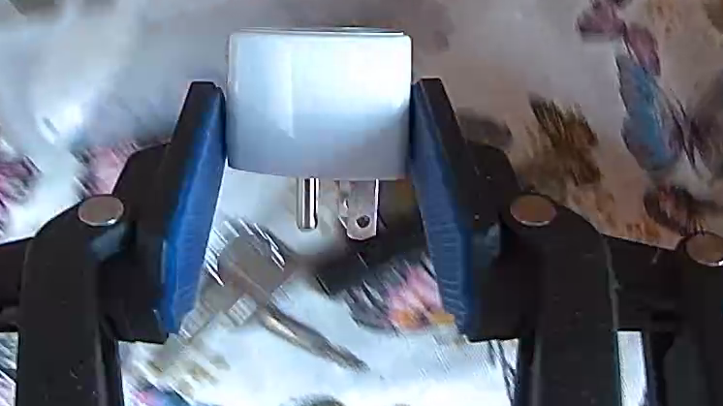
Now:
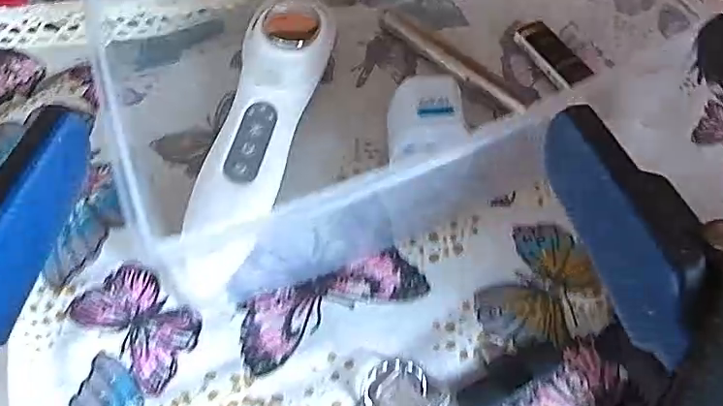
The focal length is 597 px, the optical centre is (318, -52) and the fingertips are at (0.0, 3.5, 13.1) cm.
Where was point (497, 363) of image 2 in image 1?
[359, 240]
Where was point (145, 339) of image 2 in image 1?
out of view
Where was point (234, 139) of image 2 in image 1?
out of view
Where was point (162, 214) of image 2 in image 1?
[8, 57]
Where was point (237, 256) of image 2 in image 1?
[81, 102]
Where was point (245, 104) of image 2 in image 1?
out of view
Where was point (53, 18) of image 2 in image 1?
out of view
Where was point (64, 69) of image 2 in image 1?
out of view
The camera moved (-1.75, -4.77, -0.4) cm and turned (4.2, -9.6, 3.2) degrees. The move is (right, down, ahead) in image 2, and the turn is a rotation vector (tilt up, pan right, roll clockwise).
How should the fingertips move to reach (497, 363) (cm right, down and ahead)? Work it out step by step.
In image 1: (359, 240)
Lens distortion: too large to triangulate
Estimated depth ~ 18.0 cm
Right of the camera ~ 6.8 cm
Down from the camera ~ 15.9 cm
From the fingertips = (right, down, depth) - fingertips = (6.8, 15.9, 18.0) - (0.0, 3.5, 13.1) = (6.8, 12.4, 4.9) cm
Between the fingers? no
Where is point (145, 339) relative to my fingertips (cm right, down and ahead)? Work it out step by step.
In image 1: out of view, so can't triangulate
Estimated depth ~ 18.5 cm
Right of the camera ~ -6.6 cm
Down from the camera ~ 14.9 cm
From the fingertips = (right, down, depth) - fingertips = (-6.6, 14.9, 18.5) - (0.0, 3.5, 13.1) = (-6.6, 11.4, 5.4) cm
Between the fingers? no
